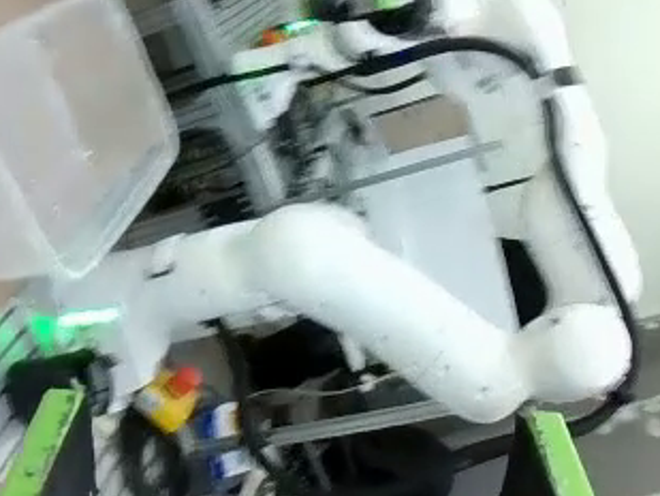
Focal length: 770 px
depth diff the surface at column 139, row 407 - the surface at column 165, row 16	-0.61m
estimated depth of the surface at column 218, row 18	1.82m
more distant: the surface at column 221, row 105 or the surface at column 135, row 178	the surface at column 221, row 105
